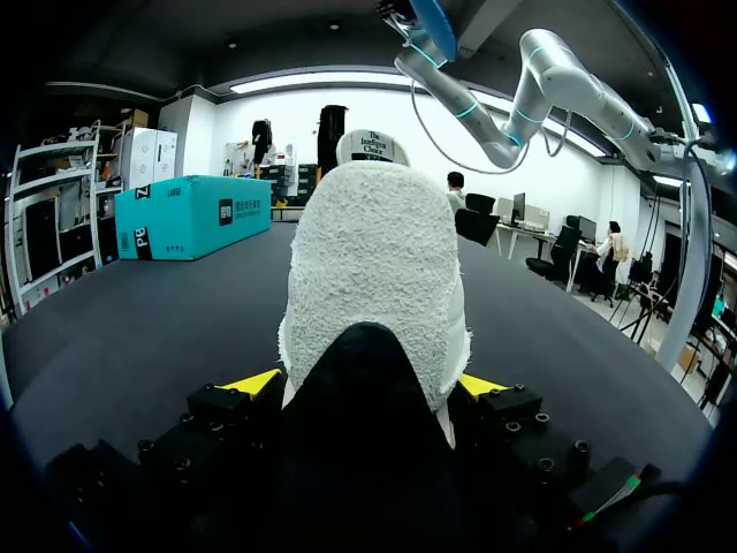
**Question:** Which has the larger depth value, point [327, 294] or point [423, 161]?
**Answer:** Point [423, 161].

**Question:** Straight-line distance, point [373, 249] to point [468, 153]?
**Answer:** About 11.6 feet.

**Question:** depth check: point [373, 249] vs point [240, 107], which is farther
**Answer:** Point [240, 107].

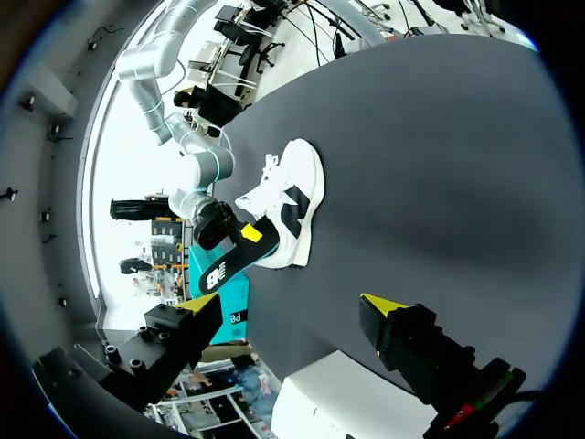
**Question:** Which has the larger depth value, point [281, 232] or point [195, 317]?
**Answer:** Point [281, 232].

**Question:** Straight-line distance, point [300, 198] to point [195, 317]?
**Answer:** About 1.1 feet.

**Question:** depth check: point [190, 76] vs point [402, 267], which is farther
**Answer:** Point [190, 76].

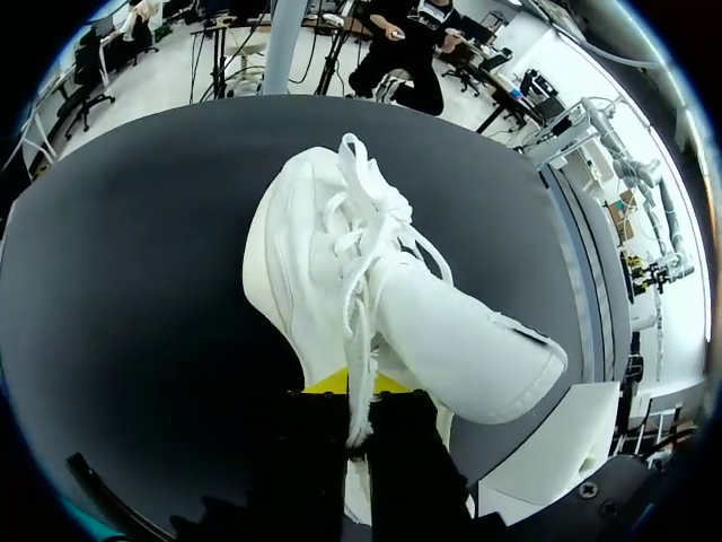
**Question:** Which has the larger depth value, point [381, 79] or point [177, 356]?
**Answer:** Point [381, 79].

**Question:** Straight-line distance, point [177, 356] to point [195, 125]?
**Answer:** About 1.1 feet.

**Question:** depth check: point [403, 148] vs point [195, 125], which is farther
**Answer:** Point [403, 148].

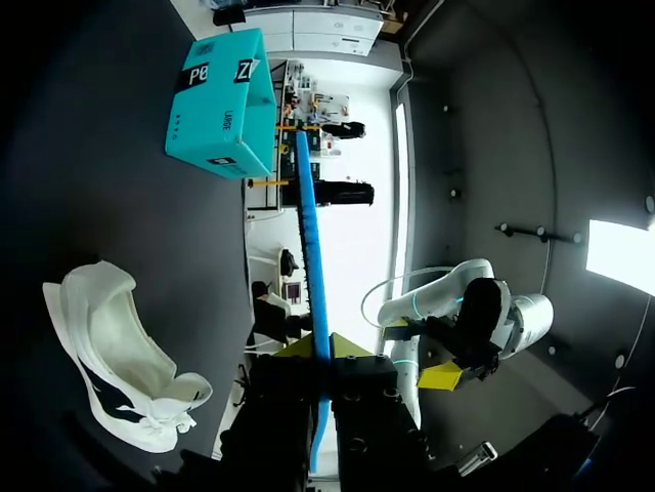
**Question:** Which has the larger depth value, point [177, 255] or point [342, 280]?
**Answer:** Point [342, 280].

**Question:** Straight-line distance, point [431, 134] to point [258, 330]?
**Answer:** About 12.1 feet.

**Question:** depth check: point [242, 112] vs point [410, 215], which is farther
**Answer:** Point [410, 215].

